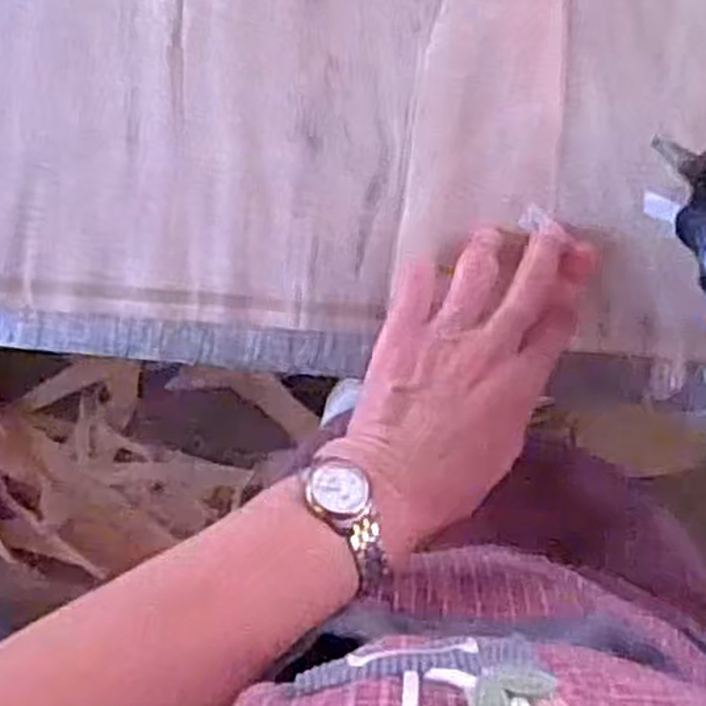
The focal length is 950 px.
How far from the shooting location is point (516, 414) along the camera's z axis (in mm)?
447

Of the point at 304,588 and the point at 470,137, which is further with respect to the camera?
the point at 470,137

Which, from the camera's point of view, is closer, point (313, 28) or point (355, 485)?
point (355, 485)

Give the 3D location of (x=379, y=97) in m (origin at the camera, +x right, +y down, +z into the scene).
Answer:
(0.013, -0.128, 0.474)

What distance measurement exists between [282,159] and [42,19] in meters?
0.137

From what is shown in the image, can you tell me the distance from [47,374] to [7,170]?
0.846m

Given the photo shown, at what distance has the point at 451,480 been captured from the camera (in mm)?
433

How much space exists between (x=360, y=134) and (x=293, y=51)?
0.171ft

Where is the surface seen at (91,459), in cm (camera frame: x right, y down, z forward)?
(-34.6, 14.0, 131.3)

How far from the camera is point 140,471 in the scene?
132.0cm

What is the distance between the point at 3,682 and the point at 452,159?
0.302 m

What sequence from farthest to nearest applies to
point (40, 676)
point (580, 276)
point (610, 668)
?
1. point (580, 276)
2. point (40, 676)
3. point (610, 668)

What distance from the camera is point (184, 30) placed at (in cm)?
48.0

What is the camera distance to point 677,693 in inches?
10.53

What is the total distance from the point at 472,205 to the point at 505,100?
5.5 cm

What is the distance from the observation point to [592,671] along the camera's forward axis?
0.275m

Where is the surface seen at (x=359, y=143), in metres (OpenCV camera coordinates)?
(0.004, -0.106, 0.480)

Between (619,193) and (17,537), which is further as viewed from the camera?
(17,537)

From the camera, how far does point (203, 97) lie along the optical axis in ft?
1.592

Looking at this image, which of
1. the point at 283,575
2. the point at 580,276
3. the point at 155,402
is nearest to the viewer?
the point at 283,575

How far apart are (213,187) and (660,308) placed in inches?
9.44

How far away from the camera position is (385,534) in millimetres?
418

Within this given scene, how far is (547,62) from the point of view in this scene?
461mm
